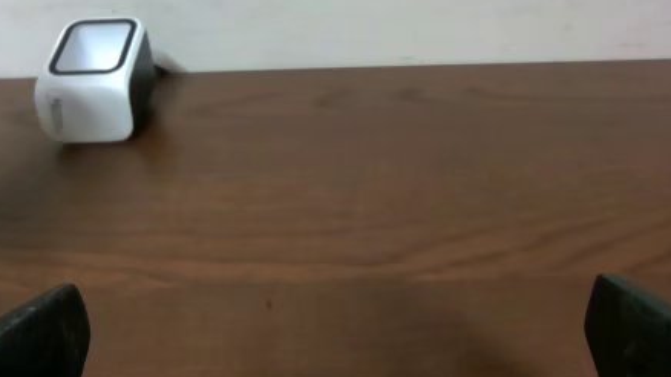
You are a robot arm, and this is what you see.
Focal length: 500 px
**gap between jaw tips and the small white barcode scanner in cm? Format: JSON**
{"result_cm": 41.5}

